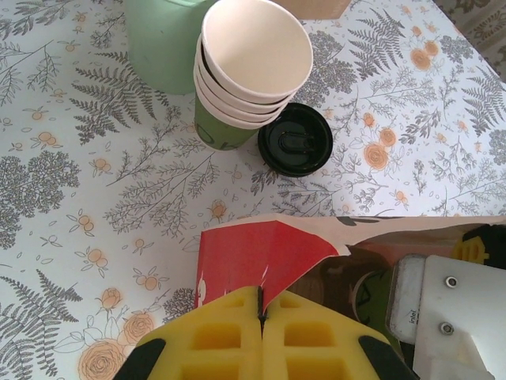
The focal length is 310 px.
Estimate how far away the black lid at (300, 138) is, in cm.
39.2
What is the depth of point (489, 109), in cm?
54.0
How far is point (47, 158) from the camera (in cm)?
31.1
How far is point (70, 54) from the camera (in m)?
0.344
